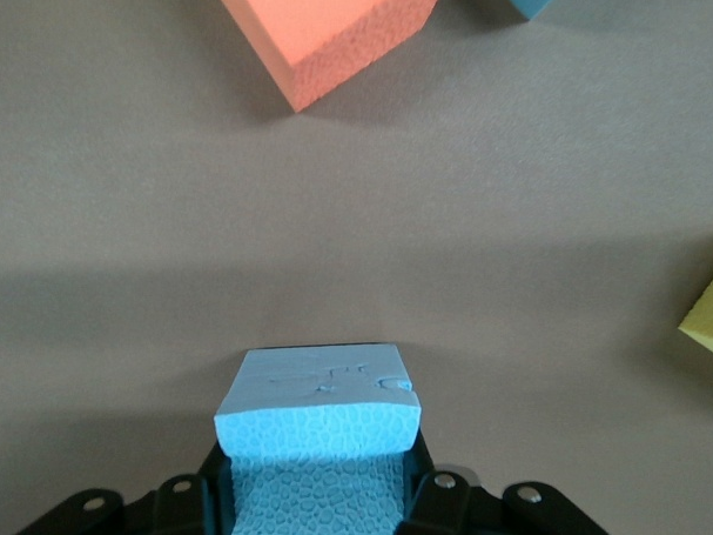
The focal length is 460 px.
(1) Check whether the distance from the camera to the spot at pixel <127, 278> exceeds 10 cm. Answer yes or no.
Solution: Yes.
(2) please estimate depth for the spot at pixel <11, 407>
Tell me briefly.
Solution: Somewhere near 18.5 cm.
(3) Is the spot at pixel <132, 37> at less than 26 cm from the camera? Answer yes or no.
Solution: Yes.
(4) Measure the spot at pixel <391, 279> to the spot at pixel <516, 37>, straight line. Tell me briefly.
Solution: That's roughly 11.0 cm.
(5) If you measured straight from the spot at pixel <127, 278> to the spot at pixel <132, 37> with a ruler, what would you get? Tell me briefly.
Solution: About 9.2 cm.
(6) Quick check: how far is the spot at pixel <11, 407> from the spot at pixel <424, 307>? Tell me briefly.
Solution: About 17.7 cm apart.
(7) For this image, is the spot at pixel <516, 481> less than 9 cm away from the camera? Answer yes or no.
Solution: No.
